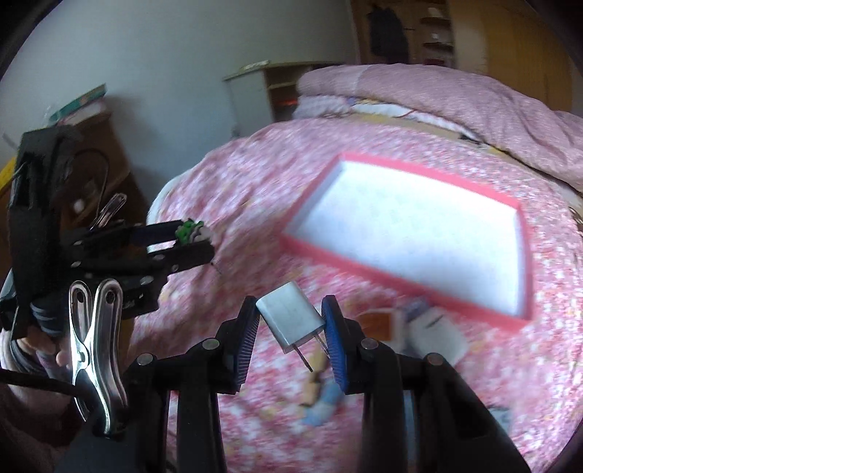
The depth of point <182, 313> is 23.3 cm.
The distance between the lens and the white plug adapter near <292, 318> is 10.5 cm.
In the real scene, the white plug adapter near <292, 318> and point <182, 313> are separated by 18.7 cm, point to point.
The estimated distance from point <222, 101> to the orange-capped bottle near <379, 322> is 169.5 cm.
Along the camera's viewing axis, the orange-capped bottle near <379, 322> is 14.7 cm out.
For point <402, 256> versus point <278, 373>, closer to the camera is point <278, 373>.
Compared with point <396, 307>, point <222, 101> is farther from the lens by 113.5 cm.
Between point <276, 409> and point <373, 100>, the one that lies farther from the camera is point <373, 100>.
